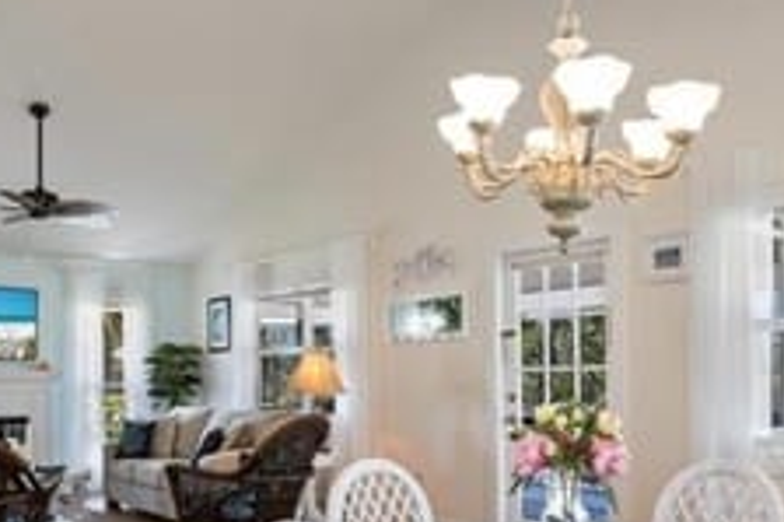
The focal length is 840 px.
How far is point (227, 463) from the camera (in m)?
6.090
